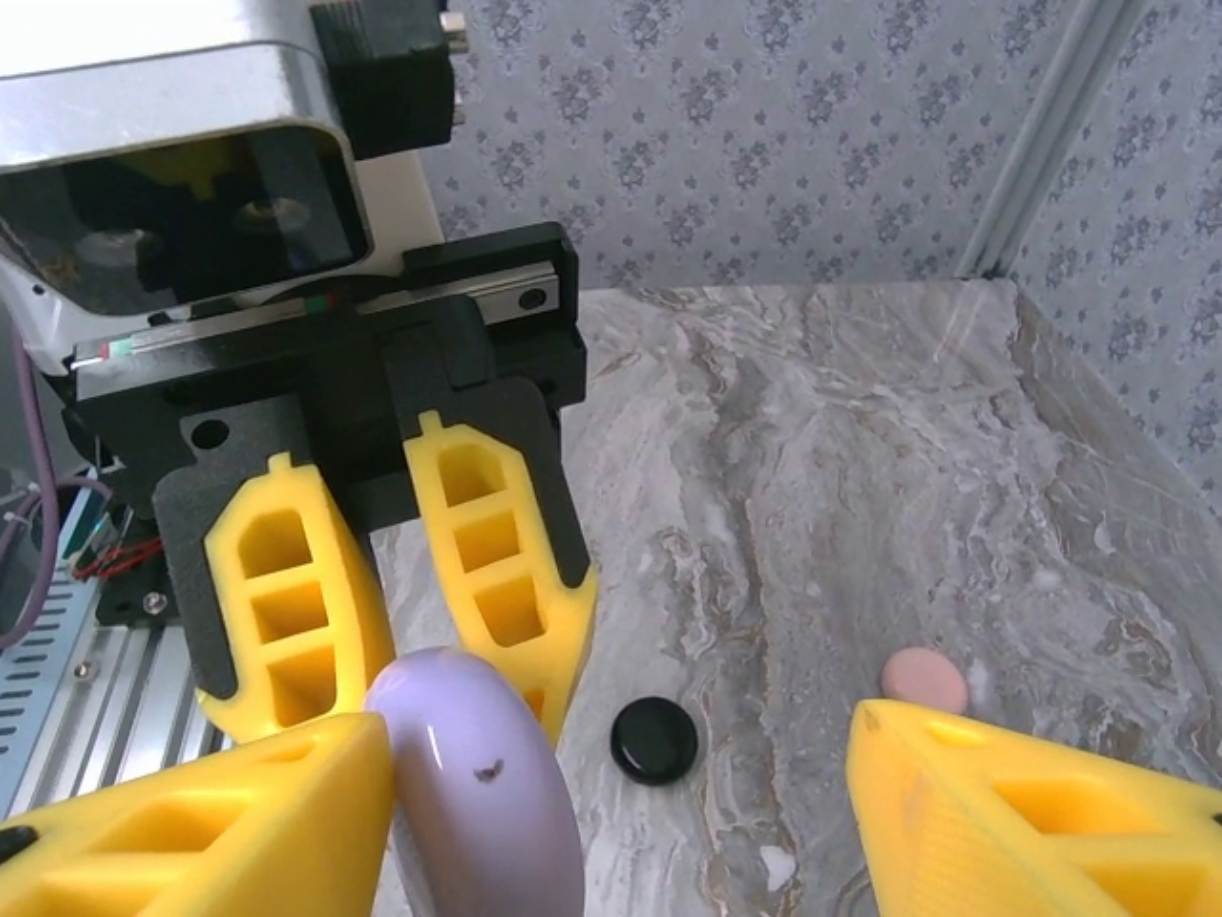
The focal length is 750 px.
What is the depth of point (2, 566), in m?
0.485
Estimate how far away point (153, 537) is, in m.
0.475
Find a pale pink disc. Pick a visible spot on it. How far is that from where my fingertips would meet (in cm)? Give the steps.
Where the fingertips would meet: pixel (622, 741), depth ≈ 9.3 cm
Pale pink disc: pixel (919, 677), depth ≈ 44.7 cm
Ahead = object depth - fingertip depth = 44.7 - 9.3 = 35.4 cm
Right of the fingertips ≈ 18.3 cm
Down from the fingertips ≈ 9.6 cm
Total distance = √(ahead² + right² + down²) = √(35.4² + 18.3² + 9.6²) = 41.0 cm
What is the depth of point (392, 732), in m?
0.097
